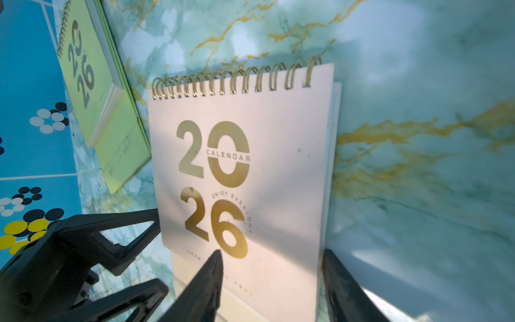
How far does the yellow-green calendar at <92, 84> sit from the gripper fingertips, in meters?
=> About 0.286m
